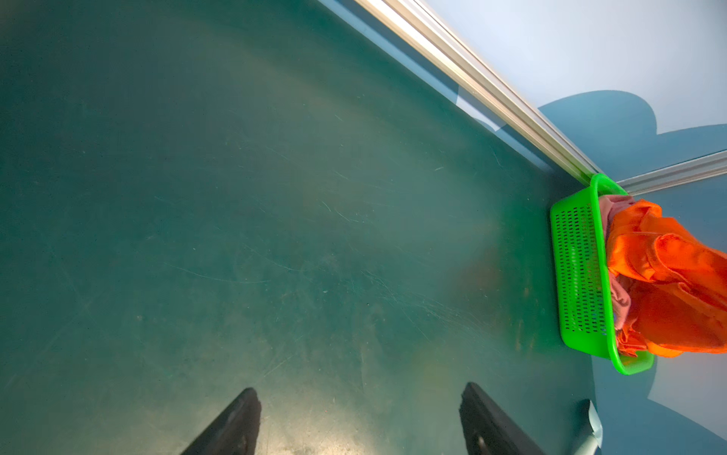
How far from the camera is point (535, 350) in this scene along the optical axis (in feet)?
1.618

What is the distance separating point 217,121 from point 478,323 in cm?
43.8

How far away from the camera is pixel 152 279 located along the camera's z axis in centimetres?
20.2

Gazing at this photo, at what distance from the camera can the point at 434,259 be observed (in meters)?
0.376

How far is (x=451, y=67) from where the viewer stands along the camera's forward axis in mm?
346

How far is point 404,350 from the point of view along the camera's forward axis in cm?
32.4

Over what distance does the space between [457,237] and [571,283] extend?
320 millimetres

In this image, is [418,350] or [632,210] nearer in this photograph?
[418,350]

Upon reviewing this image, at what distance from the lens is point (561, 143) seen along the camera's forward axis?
483 mm

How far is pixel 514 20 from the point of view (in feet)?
1.088

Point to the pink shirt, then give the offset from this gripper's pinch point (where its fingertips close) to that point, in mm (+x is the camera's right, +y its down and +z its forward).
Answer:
(619, 299), offset (490, 47, 378)

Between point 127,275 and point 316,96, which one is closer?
point 127,275

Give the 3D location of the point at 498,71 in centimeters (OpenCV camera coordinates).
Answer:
(22.0, -25.3, 39.9)

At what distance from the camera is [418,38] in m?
0.318

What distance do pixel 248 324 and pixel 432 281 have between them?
0.248 metres

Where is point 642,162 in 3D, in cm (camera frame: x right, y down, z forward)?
(63.9, -17.2, 56.8)

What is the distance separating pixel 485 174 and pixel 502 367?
32.3 cm

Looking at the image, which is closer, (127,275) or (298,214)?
(127,275)
